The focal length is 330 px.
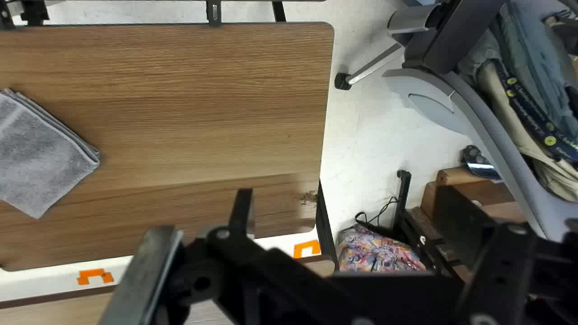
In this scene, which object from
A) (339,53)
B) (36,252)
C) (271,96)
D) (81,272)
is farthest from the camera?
(81,272)

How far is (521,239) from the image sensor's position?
0.337 ft

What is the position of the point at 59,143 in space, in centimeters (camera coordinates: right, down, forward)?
(-35.2, -3.2, 50.4)

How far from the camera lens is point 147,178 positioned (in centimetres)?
58.0

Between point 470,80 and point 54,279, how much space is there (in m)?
1.83

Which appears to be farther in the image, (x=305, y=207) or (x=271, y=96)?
(x=305, y=207)

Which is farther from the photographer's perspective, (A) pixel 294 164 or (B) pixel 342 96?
(B) pixel 342 96

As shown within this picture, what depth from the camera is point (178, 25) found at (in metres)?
0.46

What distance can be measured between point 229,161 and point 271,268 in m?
0.52

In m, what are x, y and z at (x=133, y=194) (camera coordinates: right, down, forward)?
(-0.280, 0.054, 0.592)

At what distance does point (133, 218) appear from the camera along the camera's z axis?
62.0 cm

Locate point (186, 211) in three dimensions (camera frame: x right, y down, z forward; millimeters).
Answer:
(-200, 91, 635)

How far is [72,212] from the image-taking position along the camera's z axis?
1.928 ft

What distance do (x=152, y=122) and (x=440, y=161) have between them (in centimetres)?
147.5

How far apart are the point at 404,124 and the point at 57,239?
1.32 meters

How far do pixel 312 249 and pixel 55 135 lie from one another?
1.27 m

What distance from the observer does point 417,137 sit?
1.54 metres

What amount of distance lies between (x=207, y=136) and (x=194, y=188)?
0.11 m

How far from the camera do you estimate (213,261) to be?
10.8 centimetres

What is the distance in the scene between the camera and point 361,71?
3.917 feet

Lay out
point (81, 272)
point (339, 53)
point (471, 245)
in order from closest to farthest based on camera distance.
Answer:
point (471, 245) < point (339, 53) < point (81, 272)

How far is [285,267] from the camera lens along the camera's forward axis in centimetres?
9.1

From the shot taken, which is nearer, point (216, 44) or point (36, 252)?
point (216, 44)
